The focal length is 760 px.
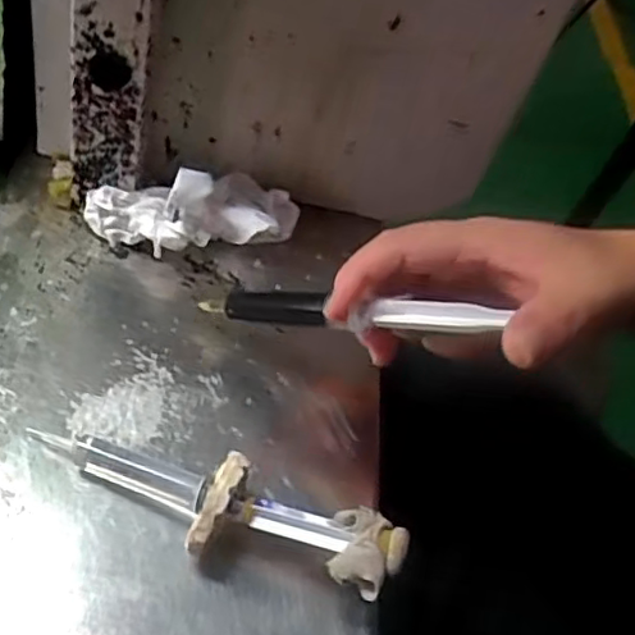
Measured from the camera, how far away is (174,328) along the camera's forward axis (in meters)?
0.408

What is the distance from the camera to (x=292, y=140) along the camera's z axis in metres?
0.458

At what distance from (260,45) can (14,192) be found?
0.544 ft

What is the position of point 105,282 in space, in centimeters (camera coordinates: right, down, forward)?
(-12.0, -2.0, 41.5)

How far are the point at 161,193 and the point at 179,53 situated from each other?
0.245 ft

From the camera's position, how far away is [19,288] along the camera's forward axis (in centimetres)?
39.7

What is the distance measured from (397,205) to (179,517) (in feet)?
0.812

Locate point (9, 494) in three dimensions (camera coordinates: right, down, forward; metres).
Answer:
(-0.141, 0.081, 0.322)

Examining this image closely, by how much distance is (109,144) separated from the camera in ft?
1.354

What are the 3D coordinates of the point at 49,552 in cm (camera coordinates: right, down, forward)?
(-11.8, 10.4, 31.0)

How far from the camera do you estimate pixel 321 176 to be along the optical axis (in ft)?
1.564

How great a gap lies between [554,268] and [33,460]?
238 mm

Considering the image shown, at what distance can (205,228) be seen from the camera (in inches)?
17.63

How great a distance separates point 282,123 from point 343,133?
0.116 feet

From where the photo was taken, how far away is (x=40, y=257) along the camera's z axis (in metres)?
0.414

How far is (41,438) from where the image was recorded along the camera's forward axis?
0.343 meters

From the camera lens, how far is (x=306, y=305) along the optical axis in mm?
370
